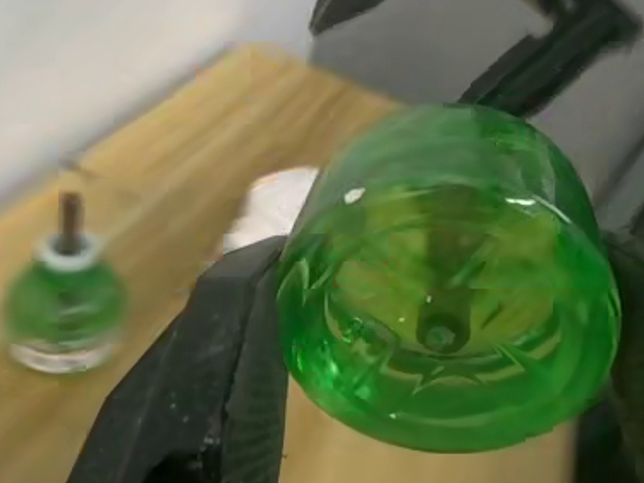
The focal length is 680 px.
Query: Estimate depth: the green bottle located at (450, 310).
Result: Depth: 9.2 cm.
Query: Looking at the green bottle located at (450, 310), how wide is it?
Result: I'd estimate 4.2 cm.
